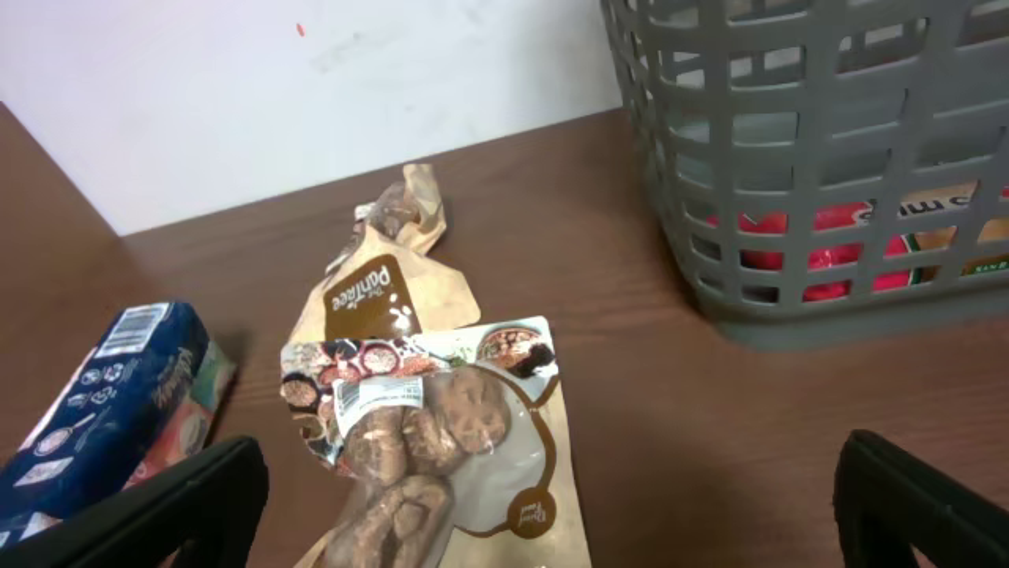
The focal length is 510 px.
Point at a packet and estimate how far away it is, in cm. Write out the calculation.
Position in the image: (435, 423)
Endpoints: (322, 463), (569, 440)
Span in pixels = √((569 − 322)² + (463 − 440)²) = 248 px
True span ≈ 12.8 cm
Distance from the camera = focal length × true span / span in pixels = 510 × 12.8 / 248 = 26.3 cm
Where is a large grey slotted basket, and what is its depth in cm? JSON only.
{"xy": [811, 104], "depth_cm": 17.3}
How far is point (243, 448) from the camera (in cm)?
8.8
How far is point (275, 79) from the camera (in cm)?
57.1
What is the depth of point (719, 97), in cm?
17.9
